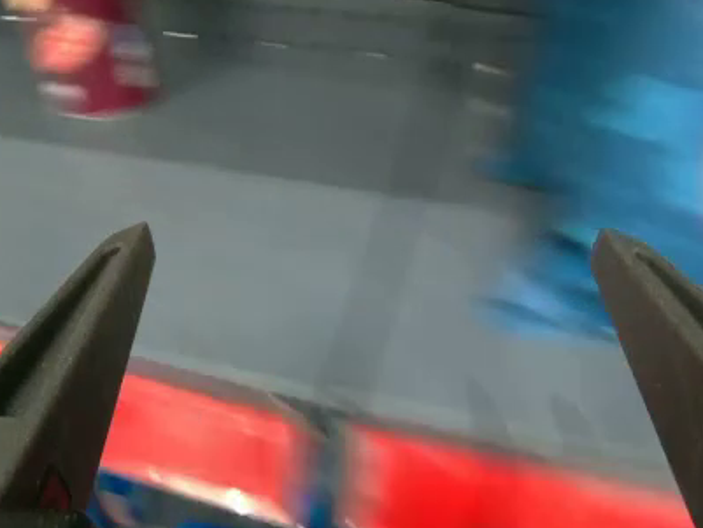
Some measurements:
I'd like the distance from the camera to the spot at x=437, y=55. Use cm.
43.7

Work out whether the spot at x=179, y=260 or the spot at x=362, y=35 is the more distant one.
spot at x=362, y=35

Need to know how much deeper the spot at x=132, y=76 is than the spot at x=244, y=335. Use cm.
14.1

is the spot at x=688, y=42 further away than 31 centimetres from cam
Answer yes or no.
no

What depth does the camera see the spot at x=369, y=155 at? Use cm.
35.8

